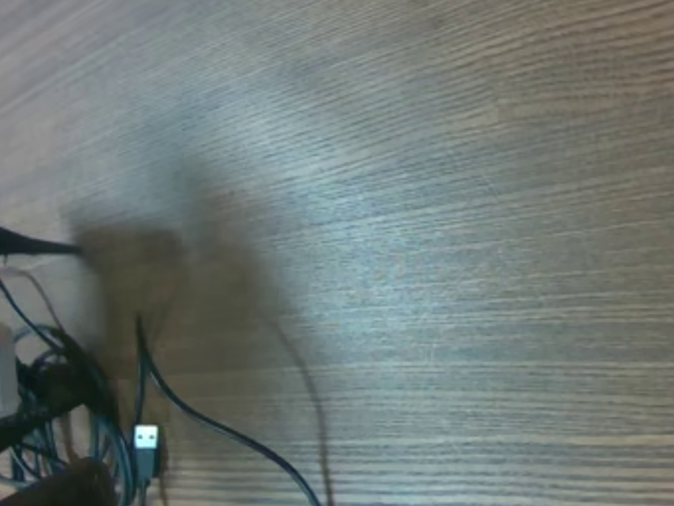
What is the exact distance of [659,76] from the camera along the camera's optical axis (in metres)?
0.209

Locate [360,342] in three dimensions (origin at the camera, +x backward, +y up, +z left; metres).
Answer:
(-0.290, -0.040, -0.012)

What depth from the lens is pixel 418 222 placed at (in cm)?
27.0

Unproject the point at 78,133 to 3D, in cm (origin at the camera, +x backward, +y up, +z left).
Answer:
(-40.8, 7.1, 15.2)

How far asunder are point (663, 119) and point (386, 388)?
158 millimetres

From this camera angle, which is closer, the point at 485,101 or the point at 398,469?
the point at 485,101

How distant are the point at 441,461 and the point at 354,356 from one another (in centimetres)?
6.0

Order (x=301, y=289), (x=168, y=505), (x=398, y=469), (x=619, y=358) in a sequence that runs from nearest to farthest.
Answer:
(x=619, y=358) → (x=398, y=469) → (x=301, y=289) → (x=168, y=505)

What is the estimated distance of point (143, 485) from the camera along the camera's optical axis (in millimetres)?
381

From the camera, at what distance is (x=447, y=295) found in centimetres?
26.2

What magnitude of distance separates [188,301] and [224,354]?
0.121 ft

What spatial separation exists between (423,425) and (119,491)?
216 mm

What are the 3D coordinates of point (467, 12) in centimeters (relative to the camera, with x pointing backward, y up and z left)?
(-25.2, 9.6, -5.3)

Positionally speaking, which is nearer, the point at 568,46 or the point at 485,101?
the point at 568,46

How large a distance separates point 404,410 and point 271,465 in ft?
0.282

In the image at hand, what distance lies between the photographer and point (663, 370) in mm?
212

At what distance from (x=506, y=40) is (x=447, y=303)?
107mm

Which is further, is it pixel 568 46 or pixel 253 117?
pixel 253 117

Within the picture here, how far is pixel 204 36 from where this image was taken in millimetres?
341

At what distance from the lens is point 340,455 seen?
0.299 m

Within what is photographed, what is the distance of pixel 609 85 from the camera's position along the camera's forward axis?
220 mm

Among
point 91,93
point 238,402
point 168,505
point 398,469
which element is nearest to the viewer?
point 398,469

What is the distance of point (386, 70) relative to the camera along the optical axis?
27.7 cm
